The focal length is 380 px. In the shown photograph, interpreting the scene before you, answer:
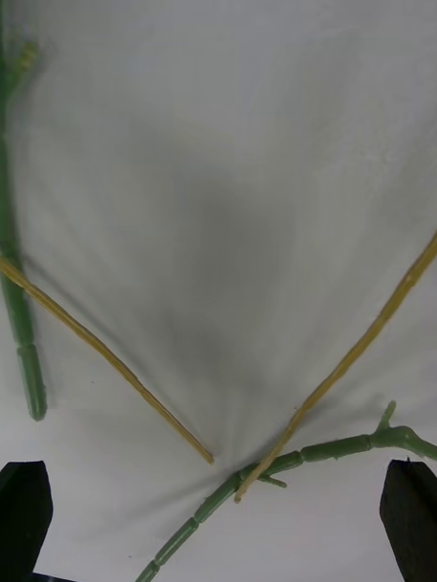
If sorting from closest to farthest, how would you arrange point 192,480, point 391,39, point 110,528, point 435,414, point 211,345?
point 391,39 < point 211,345 < point 435,414 < point 192,480 < point 110,528

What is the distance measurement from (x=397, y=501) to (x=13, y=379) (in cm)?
12.7

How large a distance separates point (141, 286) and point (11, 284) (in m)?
0.04

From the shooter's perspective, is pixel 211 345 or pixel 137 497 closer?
pixel 211 345

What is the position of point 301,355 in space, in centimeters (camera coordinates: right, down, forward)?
(2.8, 2.2, 12.9)

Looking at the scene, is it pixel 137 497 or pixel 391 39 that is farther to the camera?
pixel 137 497

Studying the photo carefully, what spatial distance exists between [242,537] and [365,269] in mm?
173

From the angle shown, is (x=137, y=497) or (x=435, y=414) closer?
(x=435, y=414)

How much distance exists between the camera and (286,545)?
210 mm

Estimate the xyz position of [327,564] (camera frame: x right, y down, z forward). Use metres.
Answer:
(0.066, 0.165, 0.225)

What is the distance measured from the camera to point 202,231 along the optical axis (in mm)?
103

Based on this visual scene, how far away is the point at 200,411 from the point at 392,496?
71 millimetres

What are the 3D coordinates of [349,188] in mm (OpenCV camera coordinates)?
(34, -27, 96)

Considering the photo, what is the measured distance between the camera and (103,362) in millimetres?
130

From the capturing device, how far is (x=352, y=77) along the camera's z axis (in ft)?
0.27

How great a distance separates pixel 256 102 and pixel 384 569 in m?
0.27

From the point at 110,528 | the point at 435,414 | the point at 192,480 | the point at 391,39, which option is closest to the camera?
the point at 391,39

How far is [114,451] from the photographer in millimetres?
159

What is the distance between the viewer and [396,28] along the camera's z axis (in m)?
0.08

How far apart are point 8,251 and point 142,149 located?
0.05m

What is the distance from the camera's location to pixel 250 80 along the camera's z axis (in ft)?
0.27

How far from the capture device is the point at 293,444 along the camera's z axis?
0.16 metres

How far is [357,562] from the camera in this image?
8.80 inches
